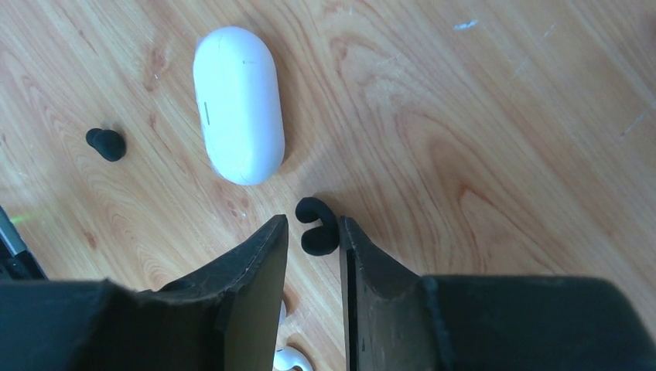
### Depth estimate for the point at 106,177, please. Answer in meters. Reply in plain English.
That's 0.236 m.

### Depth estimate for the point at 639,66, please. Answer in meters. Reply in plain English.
That's 0.094 m.

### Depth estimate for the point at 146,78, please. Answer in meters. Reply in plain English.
That's 0.190 m.

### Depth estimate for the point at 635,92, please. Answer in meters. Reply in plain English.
That's 0.096 m.

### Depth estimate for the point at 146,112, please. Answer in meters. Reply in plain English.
That's 0.198 m.

